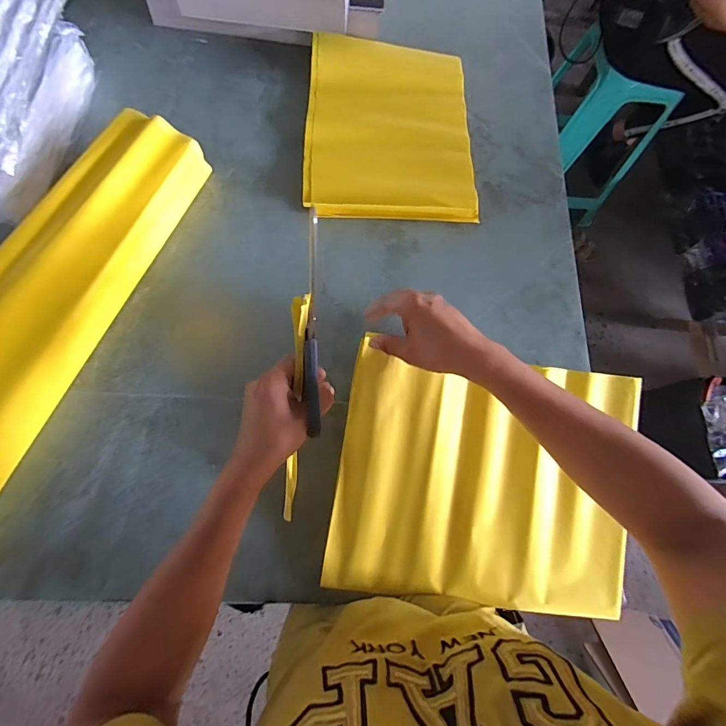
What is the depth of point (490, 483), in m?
0.431
